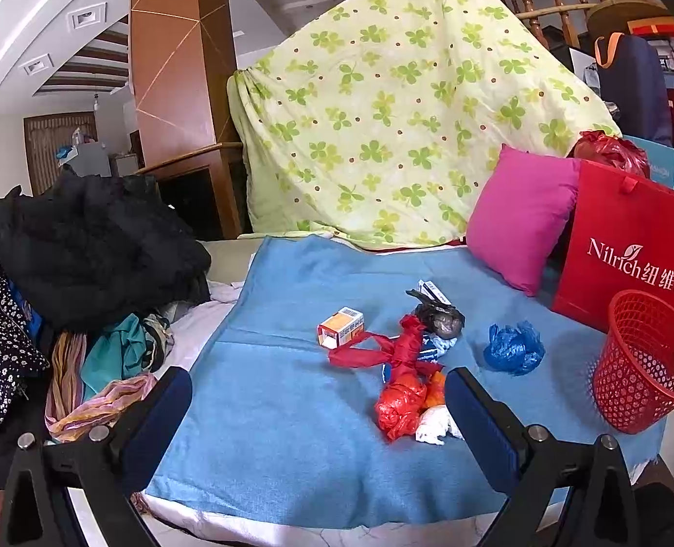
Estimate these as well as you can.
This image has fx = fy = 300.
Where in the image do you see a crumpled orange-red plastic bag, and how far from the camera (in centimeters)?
x=402, y=407, 33.7 cm

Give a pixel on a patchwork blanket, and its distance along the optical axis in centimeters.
No patchwork blanket in view, so I can't say.

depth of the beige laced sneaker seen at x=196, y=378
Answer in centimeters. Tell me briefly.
This photo doesn't show any beige laced sneaker.

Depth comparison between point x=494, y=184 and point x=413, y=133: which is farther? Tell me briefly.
It's point x=413, y=133.

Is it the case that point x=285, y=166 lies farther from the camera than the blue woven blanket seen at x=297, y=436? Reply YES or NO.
YES

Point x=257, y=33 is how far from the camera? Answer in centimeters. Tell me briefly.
Point x=257, y=33 sits about 314.5 cm away.

